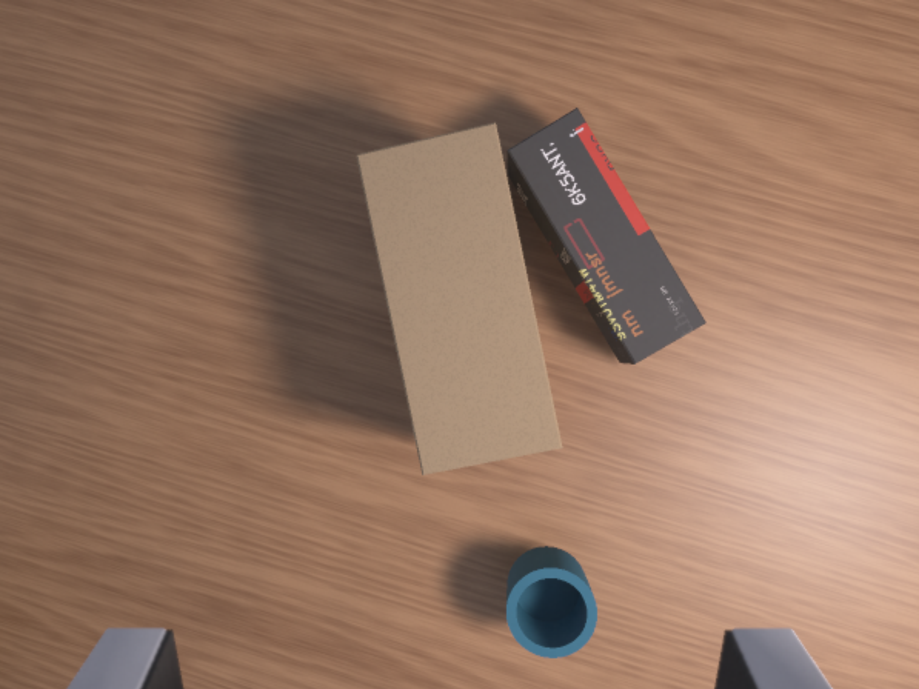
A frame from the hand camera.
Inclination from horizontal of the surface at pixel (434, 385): 0 degrees
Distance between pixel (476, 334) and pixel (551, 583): 146 millimetres
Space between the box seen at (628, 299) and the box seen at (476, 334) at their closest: 4 millimetres
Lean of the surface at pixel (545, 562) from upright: 0 degrees
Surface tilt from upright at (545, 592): 90 degrees
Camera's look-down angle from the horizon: 87 degrees
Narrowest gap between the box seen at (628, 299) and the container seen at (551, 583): 92 millimetres
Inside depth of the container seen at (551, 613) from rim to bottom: 33 millimetres
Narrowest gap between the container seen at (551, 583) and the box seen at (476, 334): 55 millimetres
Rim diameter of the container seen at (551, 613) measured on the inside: 30 millimetres
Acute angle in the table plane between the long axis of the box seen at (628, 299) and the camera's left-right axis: 59 degrees
